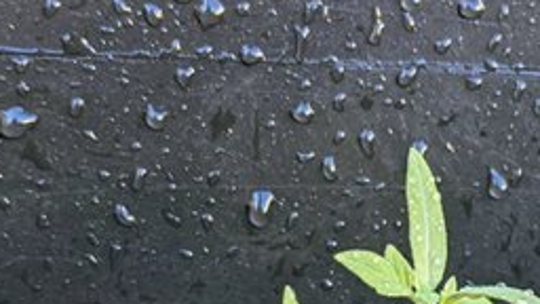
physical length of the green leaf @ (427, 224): 2.1 cm
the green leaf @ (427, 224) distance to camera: 17.6 cm
